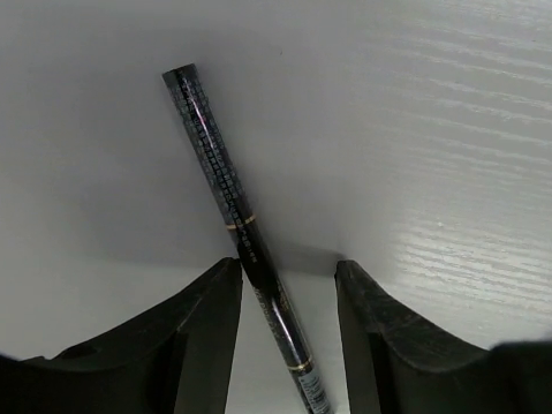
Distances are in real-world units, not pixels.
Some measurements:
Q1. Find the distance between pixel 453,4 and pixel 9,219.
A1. The distance is about 15 cm.

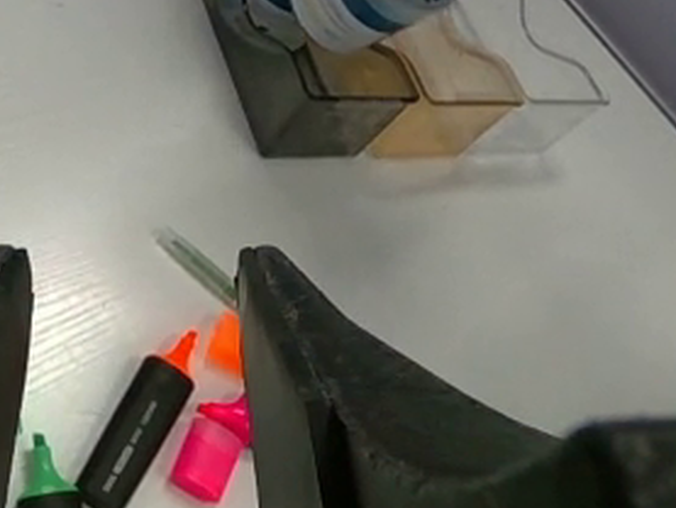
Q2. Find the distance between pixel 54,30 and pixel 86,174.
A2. The distance is about 10 cm.

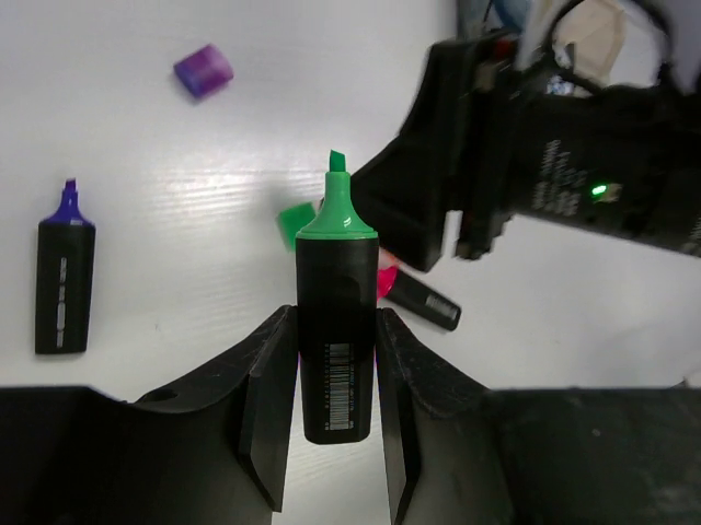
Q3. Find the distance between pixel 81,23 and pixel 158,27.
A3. The distance is about 4 cm.

